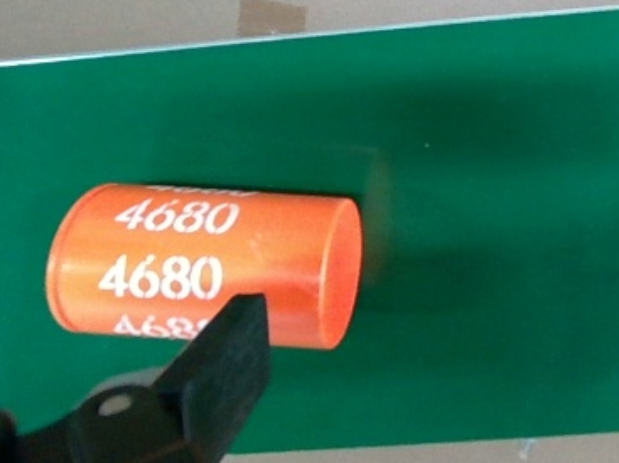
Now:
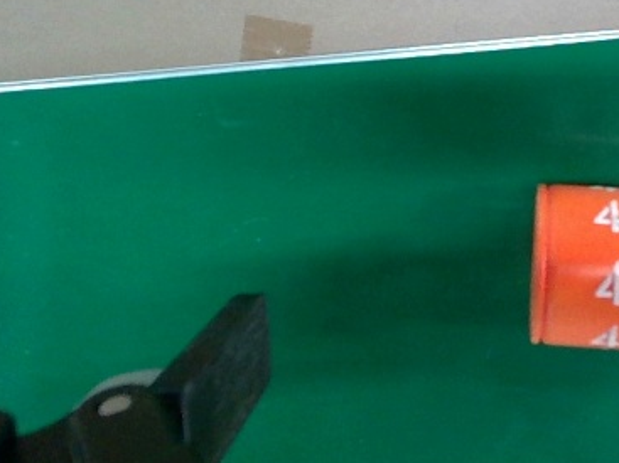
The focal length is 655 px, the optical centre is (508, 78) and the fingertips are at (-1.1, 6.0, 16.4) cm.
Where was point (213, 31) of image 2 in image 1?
[209, 12]
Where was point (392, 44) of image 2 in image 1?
[383, 23]
